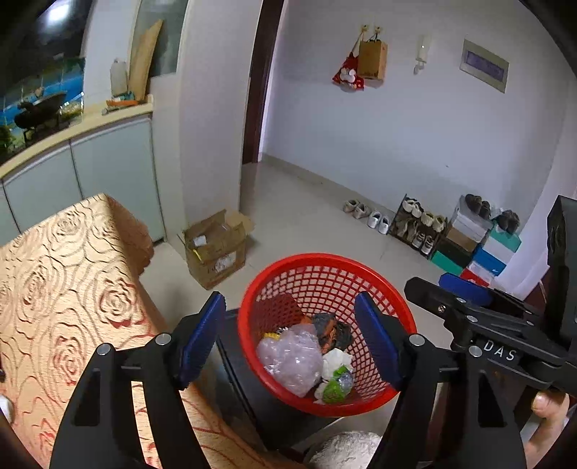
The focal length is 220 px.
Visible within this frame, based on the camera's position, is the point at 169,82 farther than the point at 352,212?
No

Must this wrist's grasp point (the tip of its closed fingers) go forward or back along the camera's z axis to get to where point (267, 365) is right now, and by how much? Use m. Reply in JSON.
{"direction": "forward", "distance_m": 0.070}

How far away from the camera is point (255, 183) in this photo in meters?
1.873

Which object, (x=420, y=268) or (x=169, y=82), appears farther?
(x=420, y=268)

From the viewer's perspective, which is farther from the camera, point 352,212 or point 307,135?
point 307,135

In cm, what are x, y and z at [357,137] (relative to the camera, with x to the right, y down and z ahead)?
(56.7, -83.5, 161.4)

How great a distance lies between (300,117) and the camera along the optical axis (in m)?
1.823

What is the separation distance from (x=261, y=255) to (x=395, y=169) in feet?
4.019

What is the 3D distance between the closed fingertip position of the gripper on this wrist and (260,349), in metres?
0.140

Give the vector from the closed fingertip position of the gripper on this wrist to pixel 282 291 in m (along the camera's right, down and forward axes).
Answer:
(-0.007, 0.035, 0.167)

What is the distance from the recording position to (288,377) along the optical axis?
0.663 feet

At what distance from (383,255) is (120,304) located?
1.457 m

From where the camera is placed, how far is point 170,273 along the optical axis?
39.66 inches

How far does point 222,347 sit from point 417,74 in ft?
6.117

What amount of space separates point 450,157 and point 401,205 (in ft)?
1.815

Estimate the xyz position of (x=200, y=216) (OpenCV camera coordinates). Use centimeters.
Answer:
(-39.8, -10.7, 94.9)

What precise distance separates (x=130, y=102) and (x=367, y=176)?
5.681 ft

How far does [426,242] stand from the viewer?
1.400 metres

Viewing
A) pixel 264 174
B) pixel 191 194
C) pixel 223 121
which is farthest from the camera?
pixel 264 174

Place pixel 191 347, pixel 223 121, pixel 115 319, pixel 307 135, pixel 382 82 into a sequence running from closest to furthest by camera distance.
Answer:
pixel 191 347
pixel 115 319
pixel 223 121
pixel 382 82
pixel 307 135

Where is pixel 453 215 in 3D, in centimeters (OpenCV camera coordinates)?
(123.8, -18.3, 132.5)

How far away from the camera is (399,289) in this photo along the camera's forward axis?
1166 mm

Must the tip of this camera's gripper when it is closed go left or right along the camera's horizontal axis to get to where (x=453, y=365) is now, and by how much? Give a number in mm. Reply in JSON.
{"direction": "right", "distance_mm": 63}

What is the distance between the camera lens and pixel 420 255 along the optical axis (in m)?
1.454

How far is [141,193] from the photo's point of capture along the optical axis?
878 mm

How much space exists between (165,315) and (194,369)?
3.138ft

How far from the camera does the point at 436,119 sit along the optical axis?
115.3 cm
